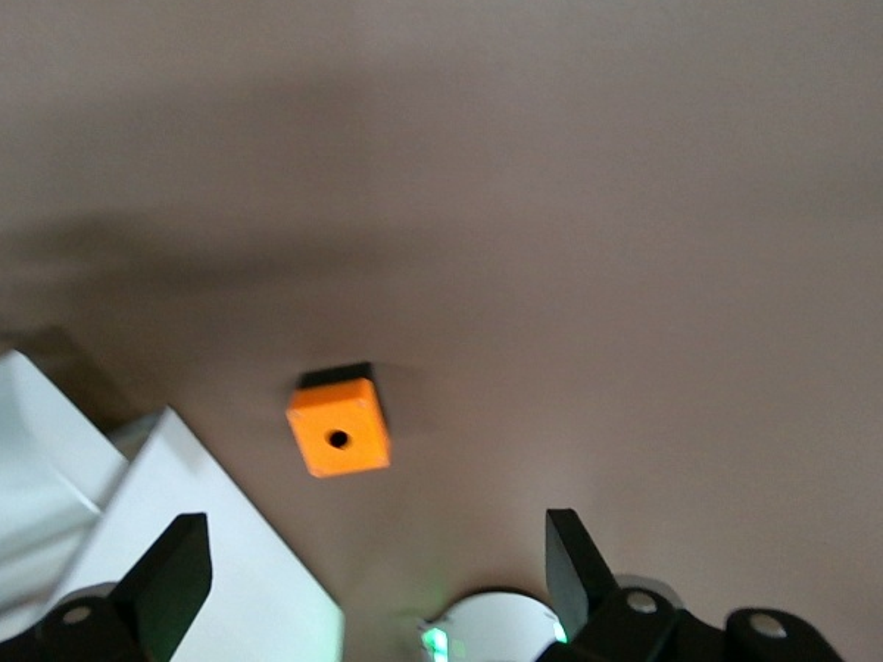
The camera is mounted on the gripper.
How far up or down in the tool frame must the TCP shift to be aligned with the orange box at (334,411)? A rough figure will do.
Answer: down by 7 cm
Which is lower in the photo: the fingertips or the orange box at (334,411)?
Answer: the fingertips
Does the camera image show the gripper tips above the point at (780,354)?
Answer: no
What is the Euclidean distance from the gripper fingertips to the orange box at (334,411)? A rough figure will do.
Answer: 34 cm
